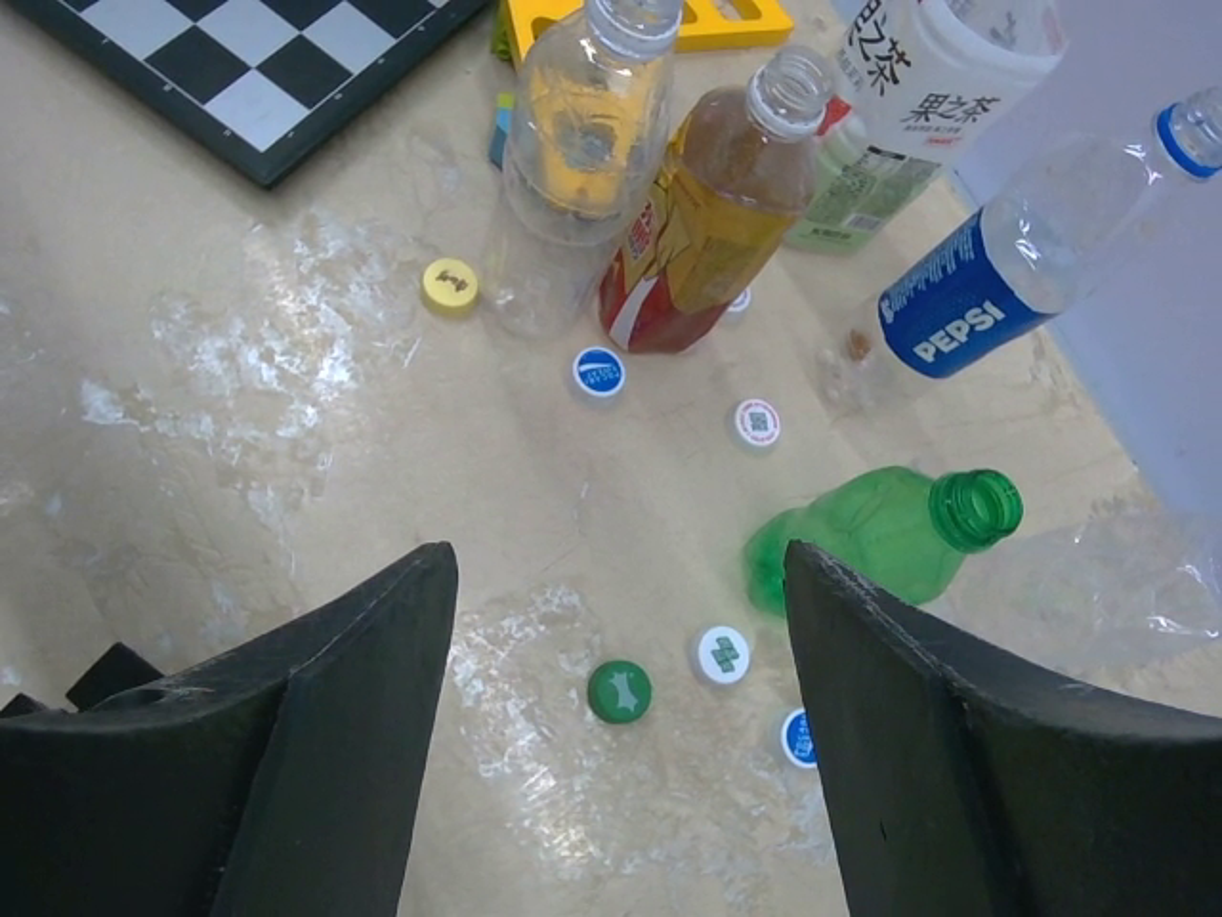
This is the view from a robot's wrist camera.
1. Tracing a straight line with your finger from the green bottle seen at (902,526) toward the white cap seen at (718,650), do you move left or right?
left
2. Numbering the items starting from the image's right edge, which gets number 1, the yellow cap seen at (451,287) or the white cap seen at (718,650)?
the white cap
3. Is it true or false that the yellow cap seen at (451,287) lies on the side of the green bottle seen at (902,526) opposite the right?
true
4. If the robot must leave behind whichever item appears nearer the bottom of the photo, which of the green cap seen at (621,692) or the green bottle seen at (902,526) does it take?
the green bottle
